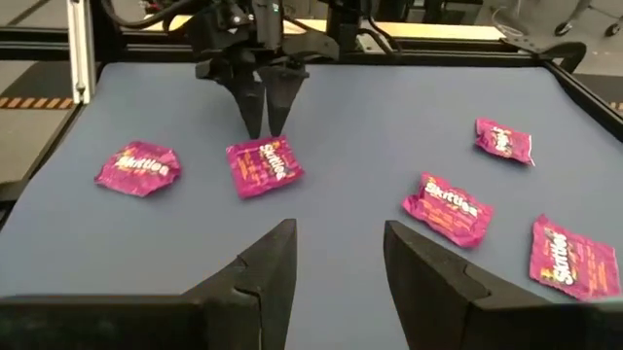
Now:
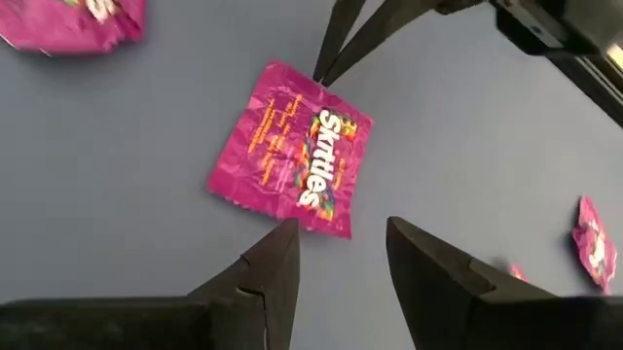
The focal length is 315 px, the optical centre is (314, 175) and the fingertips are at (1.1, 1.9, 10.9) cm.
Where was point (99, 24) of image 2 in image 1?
[165, 176]
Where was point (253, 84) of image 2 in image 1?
[228, 159]
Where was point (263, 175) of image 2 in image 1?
[257, 181]
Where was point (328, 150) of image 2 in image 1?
[274, 156]
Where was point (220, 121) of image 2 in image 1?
[226, 181]
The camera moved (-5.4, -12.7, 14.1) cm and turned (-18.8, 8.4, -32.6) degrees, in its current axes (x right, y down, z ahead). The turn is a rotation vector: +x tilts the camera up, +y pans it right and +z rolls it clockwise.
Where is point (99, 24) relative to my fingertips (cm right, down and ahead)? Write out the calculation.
In image 1: (165, 176)
Lens distortion: small
Without the rotation = (165, 176) rotated by (18.8, -8.4, 32.6) degrees = (147, -45)
Disparity in y = -45 - 24 = -69 px
Pixels from centre = -45 - 175 = -220 px
Depth = (focal length * move down - pixels from centre * move ahead) / disparity = (315 * (-12.7) - (-220) * 14.1) / (-69) = (-4000.5 - (-3102)) / (-69) = -898.5 / (-69) = 13.0 cm
Right of the camera = (x - centre x) * depth / focal length = (99 - 314) * 13.0 / 315 = -8.9 cm
Down from the camera = (y - centre y) * depth / focal length = (24 - 175) * 13.0 / 315 = -6.2 cm
Offset = (right, down, depth) - fingertips = (-8.9, -6.2, 13.0) - (1.1, 1.9, 10.9) = (-10.0, -8.1, 2.1) cm
Between the fingers? no
